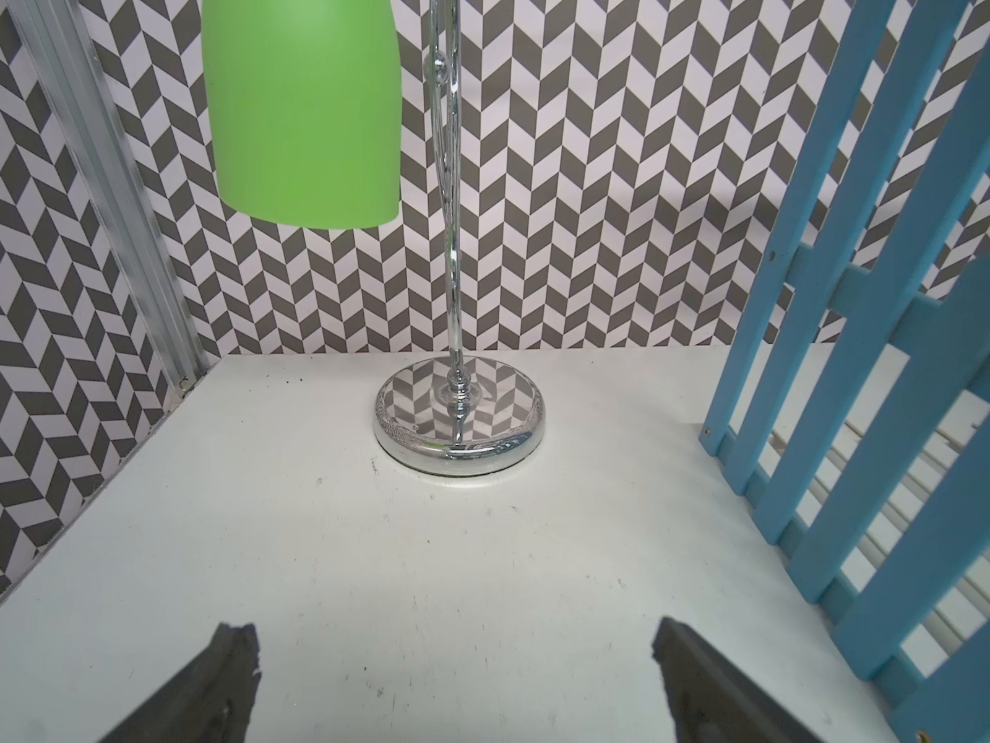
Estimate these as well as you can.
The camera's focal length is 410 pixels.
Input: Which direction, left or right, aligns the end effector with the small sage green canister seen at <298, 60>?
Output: left
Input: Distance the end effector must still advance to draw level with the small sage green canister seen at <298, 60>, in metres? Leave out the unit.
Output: 0.117
